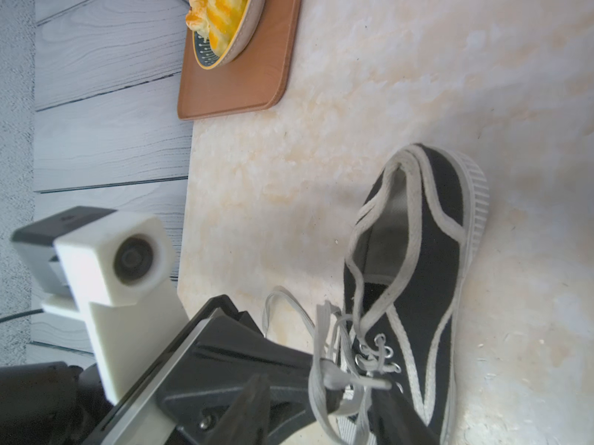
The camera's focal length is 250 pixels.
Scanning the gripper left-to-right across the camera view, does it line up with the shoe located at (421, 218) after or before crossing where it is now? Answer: After.
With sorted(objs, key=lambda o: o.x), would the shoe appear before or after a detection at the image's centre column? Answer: After.
